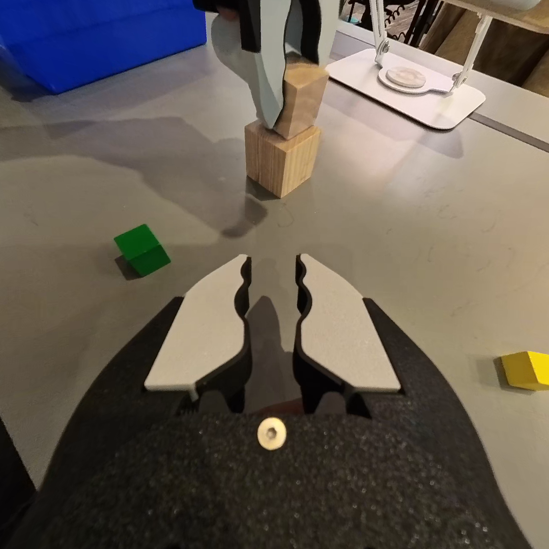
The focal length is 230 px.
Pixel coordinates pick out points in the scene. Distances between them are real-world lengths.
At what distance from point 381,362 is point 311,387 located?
0.023 m

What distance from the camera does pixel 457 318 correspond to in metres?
0.183

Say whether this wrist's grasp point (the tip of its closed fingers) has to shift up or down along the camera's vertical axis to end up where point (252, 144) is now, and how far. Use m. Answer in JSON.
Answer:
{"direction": "up", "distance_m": 0.110}

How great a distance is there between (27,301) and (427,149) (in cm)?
43.4

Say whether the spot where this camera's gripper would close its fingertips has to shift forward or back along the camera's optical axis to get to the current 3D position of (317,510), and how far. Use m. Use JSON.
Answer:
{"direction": "back", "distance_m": 0.104}

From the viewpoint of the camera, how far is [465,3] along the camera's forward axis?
227mm

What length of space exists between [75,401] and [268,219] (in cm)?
19.2

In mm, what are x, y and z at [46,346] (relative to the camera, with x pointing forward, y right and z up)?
(154, -153, -48)

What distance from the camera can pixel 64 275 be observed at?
17.9 cm

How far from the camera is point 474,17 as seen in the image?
38.82 inches

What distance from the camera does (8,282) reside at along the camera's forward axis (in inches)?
6.84

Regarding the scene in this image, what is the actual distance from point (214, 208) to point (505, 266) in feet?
0.904

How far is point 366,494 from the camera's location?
0.041 m

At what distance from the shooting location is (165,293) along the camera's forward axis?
0.178m

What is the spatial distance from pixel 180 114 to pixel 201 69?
0.132 m

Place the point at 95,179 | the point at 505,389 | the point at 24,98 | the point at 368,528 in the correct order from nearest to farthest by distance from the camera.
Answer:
the point at 368,528 → the point at 505,389 → the point at 95,179 → the point at 24,98

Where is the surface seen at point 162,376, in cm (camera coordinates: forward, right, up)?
(6.4, -3.1, -2.8)

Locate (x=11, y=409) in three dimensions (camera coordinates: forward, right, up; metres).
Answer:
(0.137, -0.156, -0.080)

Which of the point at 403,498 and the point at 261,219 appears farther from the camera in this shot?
the point at 261,219

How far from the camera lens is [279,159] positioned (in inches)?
7.91

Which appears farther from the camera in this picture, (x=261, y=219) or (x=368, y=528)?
(x=261, y=219)

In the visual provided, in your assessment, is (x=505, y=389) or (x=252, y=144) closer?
(x=505, y=389)

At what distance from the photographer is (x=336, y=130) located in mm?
301

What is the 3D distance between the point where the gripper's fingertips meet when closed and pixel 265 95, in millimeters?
120

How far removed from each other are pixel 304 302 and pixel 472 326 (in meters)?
0.167

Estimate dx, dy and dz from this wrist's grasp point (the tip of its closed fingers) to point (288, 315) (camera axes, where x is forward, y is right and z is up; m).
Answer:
(0.033, 0.011, -0.041)

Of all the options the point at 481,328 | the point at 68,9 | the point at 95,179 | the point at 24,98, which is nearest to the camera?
the point at 481,328
